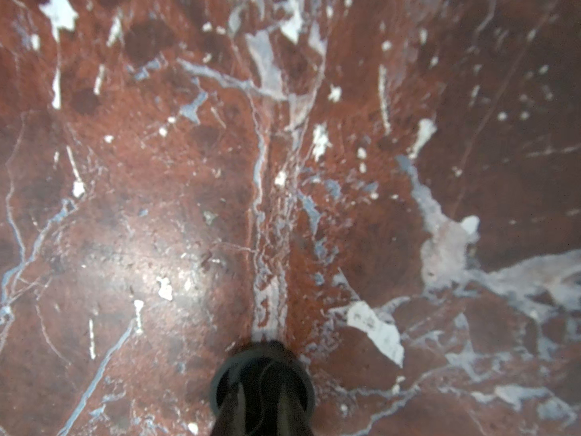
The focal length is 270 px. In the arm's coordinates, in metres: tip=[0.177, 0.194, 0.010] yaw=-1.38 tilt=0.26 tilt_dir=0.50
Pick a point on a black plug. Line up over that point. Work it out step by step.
Black plug: pixel (262, 414)
Going straight down, the gripper lands at: (260, 394)
Offset right in the picture ≈ 0.000 m
Offset up in the picture ≈ -0.005 m
Picture right, in the arm's axes = (cos(yaw), sin(yaw)) = (cos(-1.38), sin(-1.38)) = (0.190, -0.982)
Picture up, in the arm's axes = (-sin(yaw), cos(yaw)) = (0.982, 0.190)
Move = offset right × picture right + offset up × picture up = 0.000 × (0.190, -0.982) + (-0.005) × (0.982, 0.190) = (-0.005, -0.001) m
Target = tip + move = (0.177, 0.194) + (-0.005, -0.001) = (0.172, 0.193) m
Distance to move = √((-0.005)² + (-0.001)²) = 0.005 m
Lined up before moving (within 0.02 m)? 0.005 < 0.02, so yes
